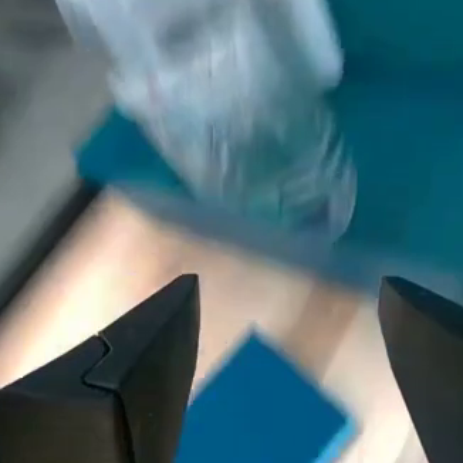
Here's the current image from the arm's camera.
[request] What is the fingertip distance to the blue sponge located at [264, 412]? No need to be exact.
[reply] 12 cm from the fingertips.
